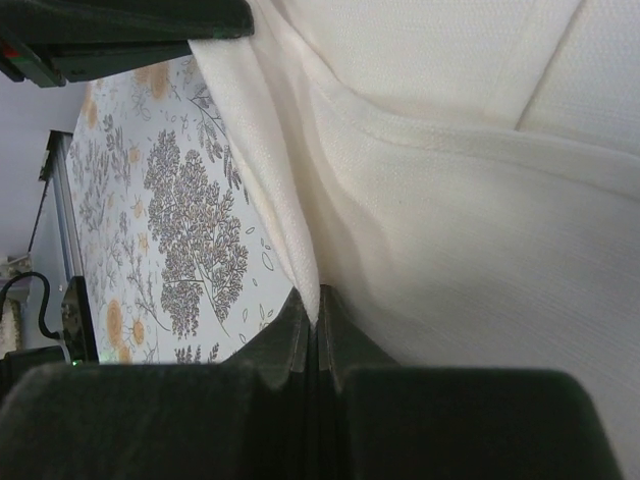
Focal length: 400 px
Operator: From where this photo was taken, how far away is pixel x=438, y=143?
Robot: Roughly 12.2 cm from the viewpoint.
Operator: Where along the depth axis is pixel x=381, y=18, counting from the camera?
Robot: 13.9 cm or so.
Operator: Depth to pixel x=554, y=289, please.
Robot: That's 10.0 cm.
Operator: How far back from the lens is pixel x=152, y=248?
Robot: Roughly 28.6 cm from the viewpoint.
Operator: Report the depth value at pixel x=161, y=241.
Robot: Depth: 27.4 cm.
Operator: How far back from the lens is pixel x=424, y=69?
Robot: 12.7 cm or so.
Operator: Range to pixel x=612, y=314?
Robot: 9.1 cm or so.
